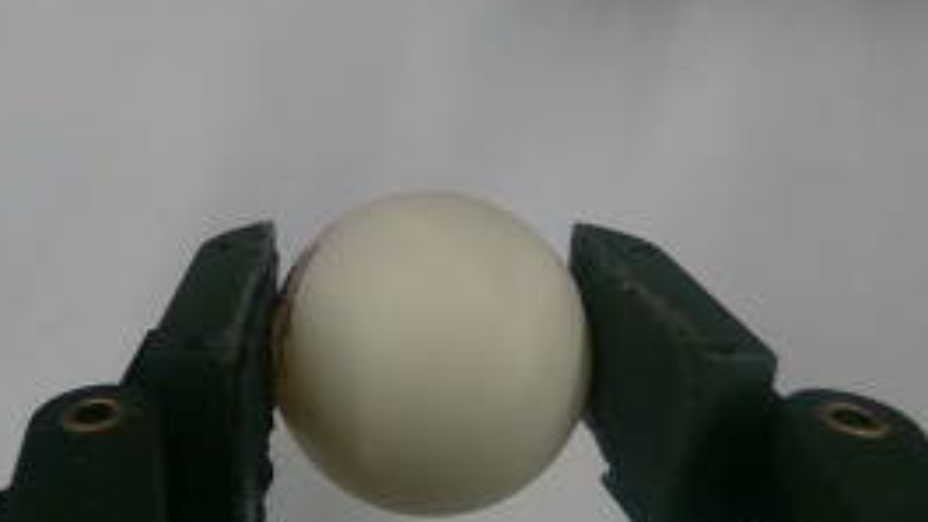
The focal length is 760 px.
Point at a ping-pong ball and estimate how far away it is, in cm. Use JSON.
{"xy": [432, 341], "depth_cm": 8.0}
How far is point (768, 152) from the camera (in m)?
0.277
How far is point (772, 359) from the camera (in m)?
0.070
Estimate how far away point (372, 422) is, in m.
0.082
